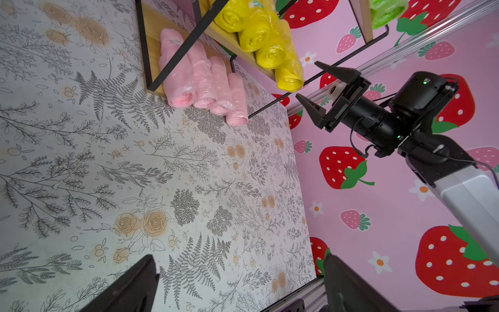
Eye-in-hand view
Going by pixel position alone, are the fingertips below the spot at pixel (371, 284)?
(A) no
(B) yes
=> (A) no
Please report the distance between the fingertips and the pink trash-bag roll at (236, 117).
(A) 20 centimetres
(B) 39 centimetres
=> (B) 39 centimetres
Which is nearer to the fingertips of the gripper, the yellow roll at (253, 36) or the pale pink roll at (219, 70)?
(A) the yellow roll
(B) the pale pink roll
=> (A) the yellow roll
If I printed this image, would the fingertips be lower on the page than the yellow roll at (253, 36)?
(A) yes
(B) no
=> (A) yes
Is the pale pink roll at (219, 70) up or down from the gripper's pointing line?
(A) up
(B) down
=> (A) up
